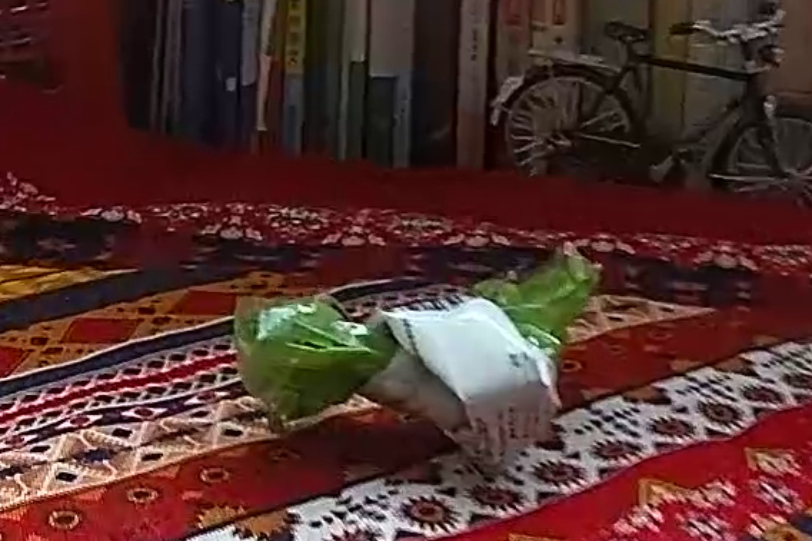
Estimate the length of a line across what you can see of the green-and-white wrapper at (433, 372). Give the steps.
True span ≈ 8.6 cm
Endpoints: (258, 402), (560, 351)
Span in pixels = √((560 − 258)² + (402 − 351)²) = 306 px
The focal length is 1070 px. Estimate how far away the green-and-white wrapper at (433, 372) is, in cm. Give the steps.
Distance = focal length × true span / span in pixels = 1070 × 8.6 / 306 = 30.1 cm
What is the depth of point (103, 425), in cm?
31.8
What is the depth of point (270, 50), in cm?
49.8
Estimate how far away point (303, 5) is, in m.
0.498
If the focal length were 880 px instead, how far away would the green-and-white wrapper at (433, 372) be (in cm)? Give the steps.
Distance = focal length × true span / span in pixels = 880 × 8.6 / 306 = 24.7 cm
